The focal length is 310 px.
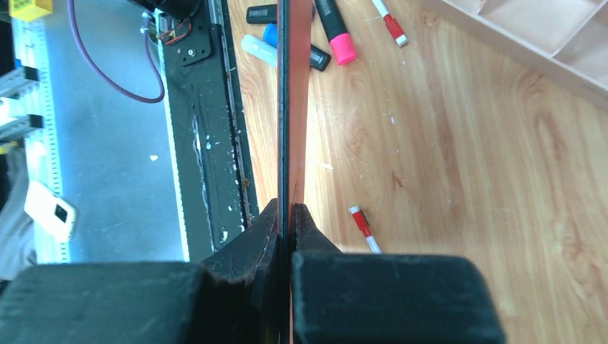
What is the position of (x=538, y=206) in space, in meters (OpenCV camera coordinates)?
(0.249, 0.038, 0.318)

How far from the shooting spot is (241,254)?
82 mm

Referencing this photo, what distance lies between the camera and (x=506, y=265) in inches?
13.02

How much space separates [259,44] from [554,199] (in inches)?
15.89

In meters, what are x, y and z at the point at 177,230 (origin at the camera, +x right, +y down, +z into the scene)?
(-0.212, 0.103, 0.526)

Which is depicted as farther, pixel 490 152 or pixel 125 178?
pixel 125 178

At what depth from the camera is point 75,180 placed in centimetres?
64.6

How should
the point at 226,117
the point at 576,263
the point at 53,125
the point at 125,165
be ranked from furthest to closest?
the point at 53,125 → the point at 125,165 → the point at 226,117 → the point at 576,263

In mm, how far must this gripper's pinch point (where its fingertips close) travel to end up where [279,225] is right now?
47

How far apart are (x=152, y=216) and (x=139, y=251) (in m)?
0.077

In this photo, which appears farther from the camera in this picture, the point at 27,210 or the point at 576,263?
the point at 27,210

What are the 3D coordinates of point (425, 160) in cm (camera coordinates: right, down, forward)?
(14.8, -1.1, 36.4)

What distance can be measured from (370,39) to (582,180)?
275mm

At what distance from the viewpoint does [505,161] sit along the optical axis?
1.083 ft

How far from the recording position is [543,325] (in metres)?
0.318

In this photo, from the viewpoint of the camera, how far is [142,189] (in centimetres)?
56.2

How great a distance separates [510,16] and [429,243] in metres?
0.257

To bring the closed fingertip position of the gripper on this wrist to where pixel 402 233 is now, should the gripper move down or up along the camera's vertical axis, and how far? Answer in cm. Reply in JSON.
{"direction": "down", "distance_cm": 5.9}

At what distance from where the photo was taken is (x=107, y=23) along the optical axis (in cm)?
59.9

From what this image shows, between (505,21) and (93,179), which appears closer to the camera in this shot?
(505,21)

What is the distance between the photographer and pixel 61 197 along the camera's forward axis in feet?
2.190

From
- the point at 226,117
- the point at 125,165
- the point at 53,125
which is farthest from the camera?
the point at 53,125

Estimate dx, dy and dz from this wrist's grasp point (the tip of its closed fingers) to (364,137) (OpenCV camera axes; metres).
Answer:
(0.087, -0.060, 0.244)

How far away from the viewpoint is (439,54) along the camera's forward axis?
0.356 m

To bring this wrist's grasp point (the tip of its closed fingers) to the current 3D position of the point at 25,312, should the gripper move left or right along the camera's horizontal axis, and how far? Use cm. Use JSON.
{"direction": "left", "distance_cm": 2.2}

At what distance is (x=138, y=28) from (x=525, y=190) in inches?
25.68

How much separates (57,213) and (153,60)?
410 millimetres
